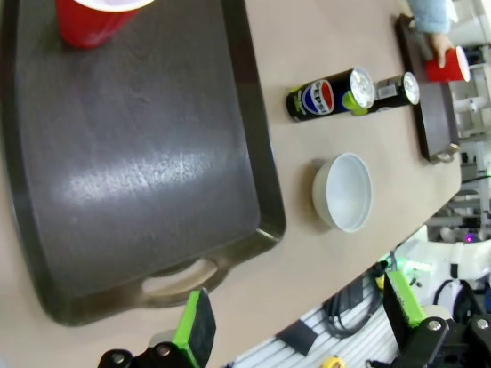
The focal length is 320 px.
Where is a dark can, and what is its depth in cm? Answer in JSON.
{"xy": [349, 91], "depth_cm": 36.5}
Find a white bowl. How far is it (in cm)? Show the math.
Position in the image: (342, 193)
Edge pixels: (342, 155), (342, 229)
Size in the image = 229 - 155 = 74 px
Physical size ≈ 11.3 cm
Depth = focal length × physical size / size in the image = 320 × 11.3 / 74 = 48.9 cm
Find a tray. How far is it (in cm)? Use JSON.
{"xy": [140, 167], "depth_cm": 30.9}
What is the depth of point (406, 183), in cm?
70.0
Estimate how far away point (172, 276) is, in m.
0.323
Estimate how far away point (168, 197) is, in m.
0.329
